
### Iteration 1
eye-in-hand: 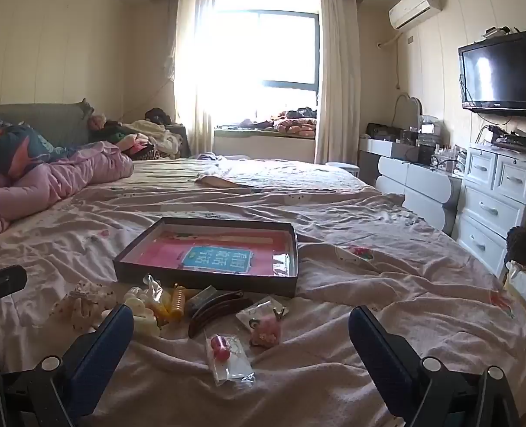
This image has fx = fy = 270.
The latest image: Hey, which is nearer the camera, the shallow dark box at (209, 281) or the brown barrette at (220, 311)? the brown barrette

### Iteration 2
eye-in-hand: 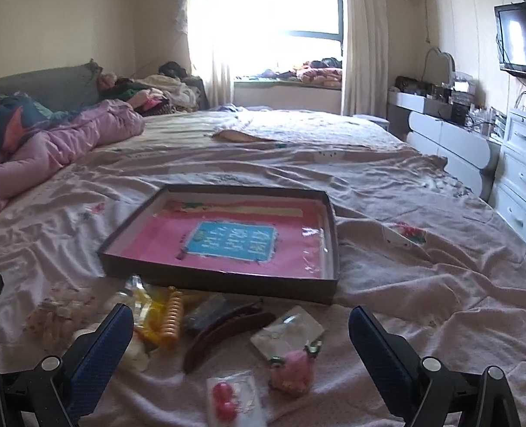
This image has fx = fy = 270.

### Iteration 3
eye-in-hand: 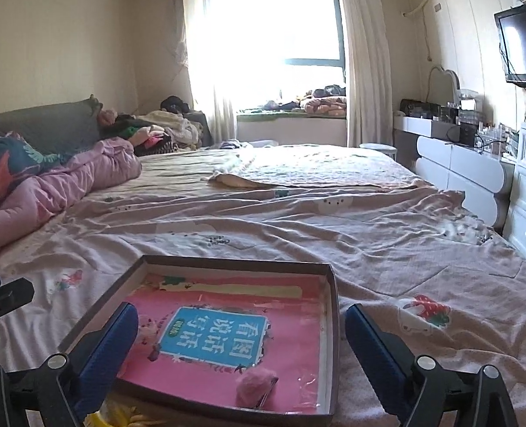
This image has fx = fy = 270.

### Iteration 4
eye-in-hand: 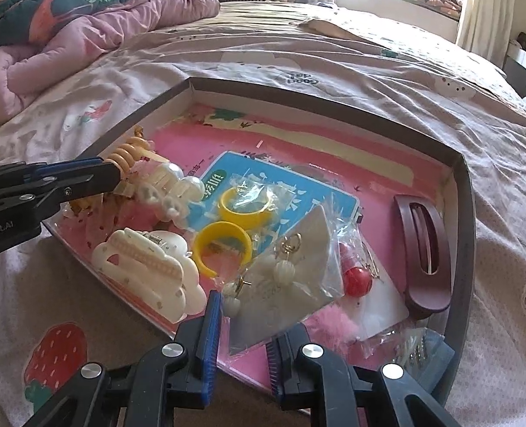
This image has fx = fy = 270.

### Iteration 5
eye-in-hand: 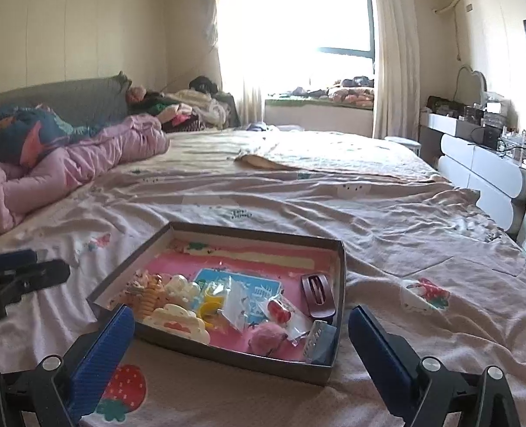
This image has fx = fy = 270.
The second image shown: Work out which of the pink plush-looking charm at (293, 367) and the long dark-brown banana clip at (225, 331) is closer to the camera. the pink plush-looking charm

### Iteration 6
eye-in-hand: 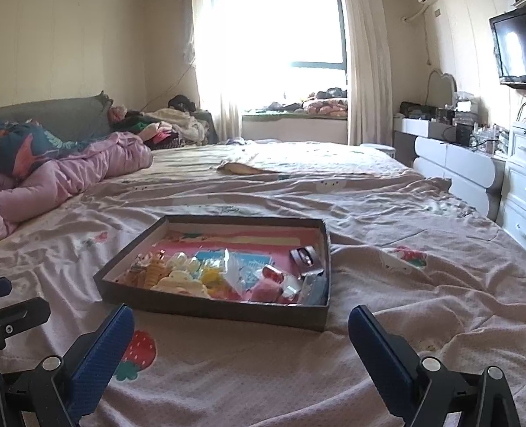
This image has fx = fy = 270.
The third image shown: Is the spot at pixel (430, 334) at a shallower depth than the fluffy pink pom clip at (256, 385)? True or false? false
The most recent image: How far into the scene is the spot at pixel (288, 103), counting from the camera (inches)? 115.8 inches
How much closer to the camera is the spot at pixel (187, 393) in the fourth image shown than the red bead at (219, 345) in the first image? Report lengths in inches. 7.6 inches
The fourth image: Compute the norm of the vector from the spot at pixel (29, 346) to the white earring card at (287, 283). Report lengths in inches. 7.3 inches
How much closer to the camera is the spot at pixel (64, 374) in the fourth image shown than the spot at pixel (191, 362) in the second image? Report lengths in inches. 3.5 inches
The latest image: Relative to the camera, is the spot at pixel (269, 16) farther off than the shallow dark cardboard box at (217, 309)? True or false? true
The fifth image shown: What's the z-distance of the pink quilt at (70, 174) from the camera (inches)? 30.8 inches
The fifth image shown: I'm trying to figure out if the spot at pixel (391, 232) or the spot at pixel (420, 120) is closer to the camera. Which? the spot at pixel (391, 232)
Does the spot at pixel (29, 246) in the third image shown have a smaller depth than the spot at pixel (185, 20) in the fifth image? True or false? true
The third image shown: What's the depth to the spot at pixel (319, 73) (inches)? 114.8 inches
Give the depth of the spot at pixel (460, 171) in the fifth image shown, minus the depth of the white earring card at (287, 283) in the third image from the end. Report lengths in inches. 57.3 inches
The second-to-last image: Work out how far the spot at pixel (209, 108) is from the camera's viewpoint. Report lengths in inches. 92.5 inches
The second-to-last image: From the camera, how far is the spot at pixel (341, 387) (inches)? 8.2 inches
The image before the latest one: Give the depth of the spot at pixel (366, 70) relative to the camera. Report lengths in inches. 108.7 inches
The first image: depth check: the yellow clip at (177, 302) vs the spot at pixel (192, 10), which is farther the spot at pixel (192, 10)
